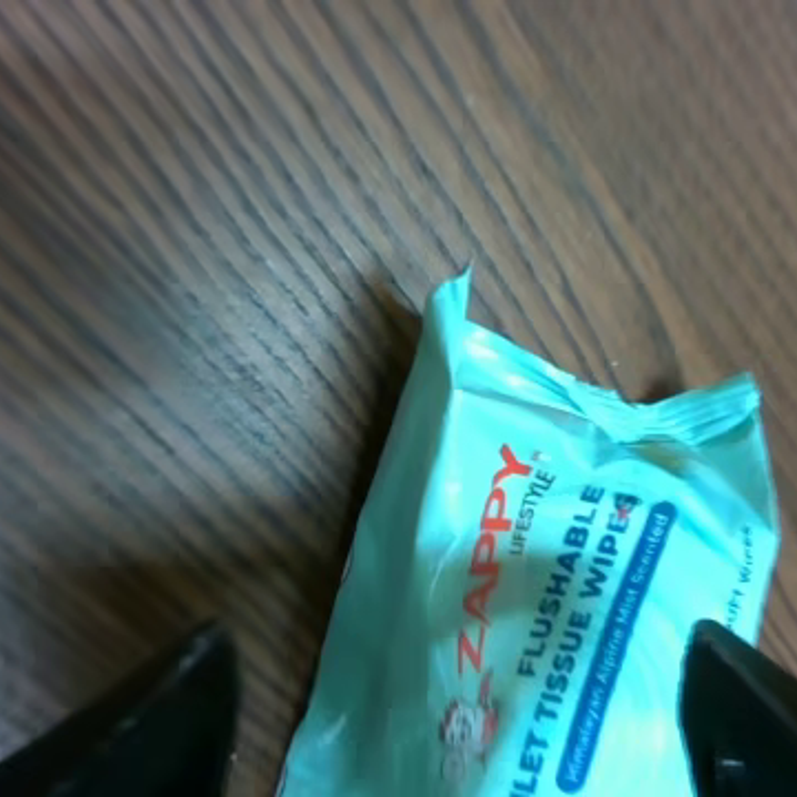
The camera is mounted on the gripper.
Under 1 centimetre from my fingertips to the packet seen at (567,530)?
No
